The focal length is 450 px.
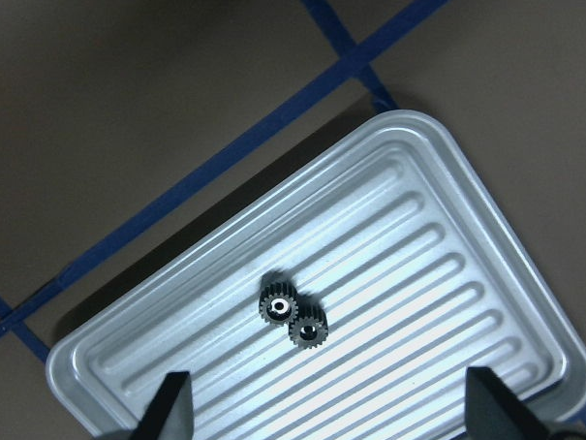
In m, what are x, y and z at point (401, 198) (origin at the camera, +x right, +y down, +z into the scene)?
(0.056, -0.011, 0.232)

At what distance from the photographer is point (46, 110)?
22.9 centimetres

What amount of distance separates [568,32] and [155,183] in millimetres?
215

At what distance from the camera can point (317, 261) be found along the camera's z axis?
243 millimetres

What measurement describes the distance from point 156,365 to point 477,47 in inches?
9.52

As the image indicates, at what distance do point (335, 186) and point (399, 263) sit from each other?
55mm

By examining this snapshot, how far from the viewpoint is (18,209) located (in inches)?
9.62

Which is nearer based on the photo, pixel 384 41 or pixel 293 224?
pixel 384 41

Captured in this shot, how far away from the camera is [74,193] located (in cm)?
24.1

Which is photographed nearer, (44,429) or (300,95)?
(300,95)

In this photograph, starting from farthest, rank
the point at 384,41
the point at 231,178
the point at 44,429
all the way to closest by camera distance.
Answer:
1. the point at 44,429
2. the point at 231,178
3. the point at 384,41

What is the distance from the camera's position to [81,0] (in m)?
0.214

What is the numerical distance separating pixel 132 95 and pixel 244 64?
5.9cm

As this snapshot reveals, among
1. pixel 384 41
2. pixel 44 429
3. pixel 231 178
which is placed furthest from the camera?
pixel 44 429

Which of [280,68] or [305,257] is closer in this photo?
[280,68]

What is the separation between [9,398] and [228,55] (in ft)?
0.812

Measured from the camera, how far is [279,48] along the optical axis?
0.217 m

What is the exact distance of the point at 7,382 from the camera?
275mm

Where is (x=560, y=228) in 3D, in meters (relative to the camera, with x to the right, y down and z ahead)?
(0.140, 0.004, 0.235)

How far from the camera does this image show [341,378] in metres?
0.263

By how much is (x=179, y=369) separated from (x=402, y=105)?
0.632ft

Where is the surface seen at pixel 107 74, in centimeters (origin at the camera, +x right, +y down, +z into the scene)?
(-9.2, -7.2, 22.3)

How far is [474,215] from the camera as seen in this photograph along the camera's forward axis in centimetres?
23.0
